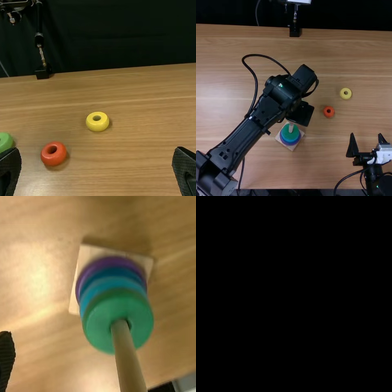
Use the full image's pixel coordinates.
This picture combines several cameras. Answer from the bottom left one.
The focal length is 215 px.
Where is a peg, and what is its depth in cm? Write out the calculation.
Position in the image: (127, 360)
Endpoints: (116, 364), (137, 358)
Apparent size = √((137 - 116)² + (364 - 358)²) = 22 px
Actual size ≈ 1.4 cm
Distance = focal length · actual size / apparent size = 215 · 1.4 / 22 = 13.7 cm
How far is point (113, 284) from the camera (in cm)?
18.7
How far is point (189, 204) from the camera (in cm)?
24.4
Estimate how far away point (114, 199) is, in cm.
23.5
